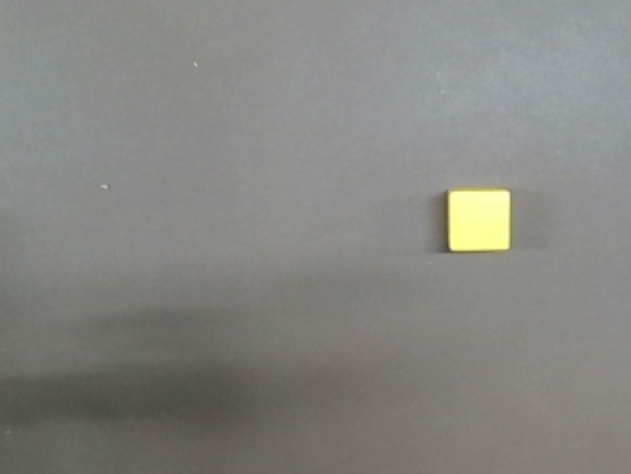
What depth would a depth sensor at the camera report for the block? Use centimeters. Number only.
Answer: 61.9
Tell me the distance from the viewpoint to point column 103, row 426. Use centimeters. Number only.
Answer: 72.0
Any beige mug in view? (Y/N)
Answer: N
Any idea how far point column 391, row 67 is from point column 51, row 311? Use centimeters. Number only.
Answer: 38.8
